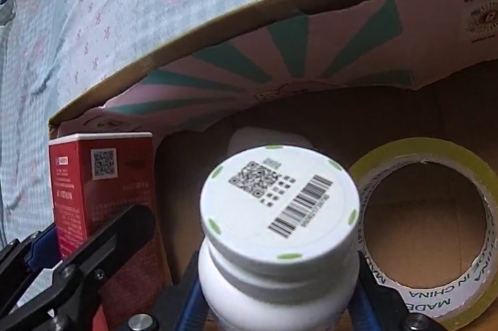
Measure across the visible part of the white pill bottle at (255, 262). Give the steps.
Actual size ≈ 4.5 cm
Edge pixels: (198, 262), (358, 264)
Size in pixels = sqrt((358 - 198)^2 + (264 - 262)^2) = 160 px
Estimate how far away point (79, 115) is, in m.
0.171
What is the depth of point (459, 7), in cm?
8.8
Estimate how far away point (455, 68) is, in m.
0.140
